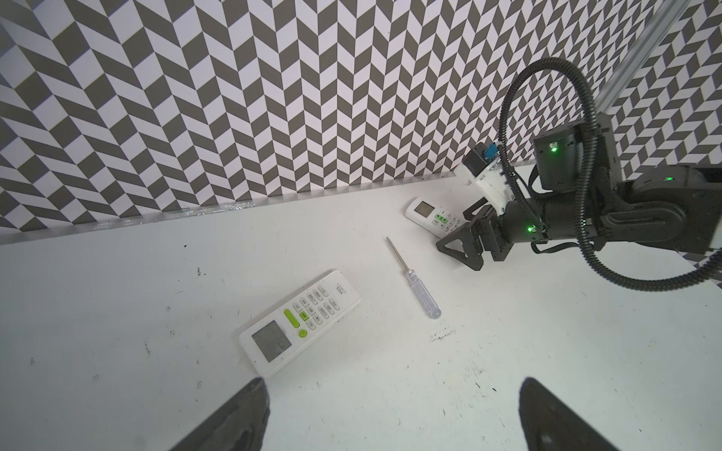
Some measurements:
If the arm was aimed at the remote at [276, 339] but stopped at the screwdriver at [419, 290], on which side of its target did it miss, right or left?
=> right
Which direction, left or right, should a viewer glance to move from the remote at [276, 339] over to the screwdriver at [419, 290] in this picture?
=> right
